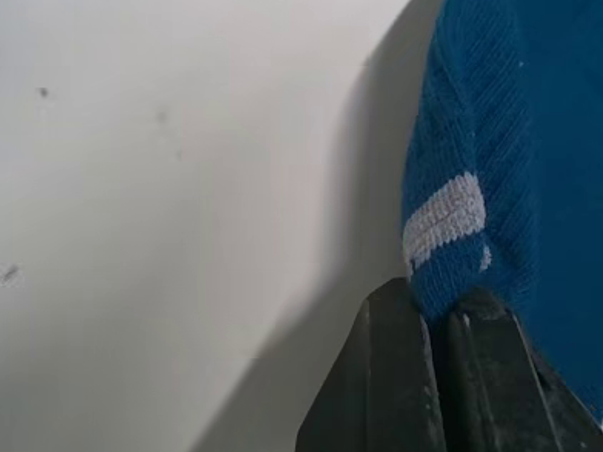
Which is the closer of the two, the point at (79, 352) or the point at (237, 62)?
the point at (79, 352)
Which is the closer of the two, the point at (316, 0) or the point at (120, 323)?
the point at (120, 323)
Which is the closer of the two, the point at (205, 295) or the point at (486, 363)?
the point at (486, 363)
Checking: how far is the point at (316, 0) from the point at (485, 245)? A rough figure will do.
7 centimetres
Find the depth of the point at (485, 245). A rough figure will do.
9 centimetres
